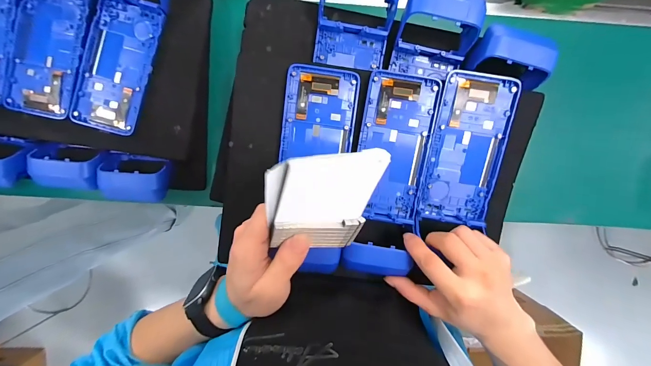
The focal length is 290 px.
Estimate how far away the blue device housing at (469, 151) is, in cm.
33.5
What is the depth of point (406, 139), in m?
0.330
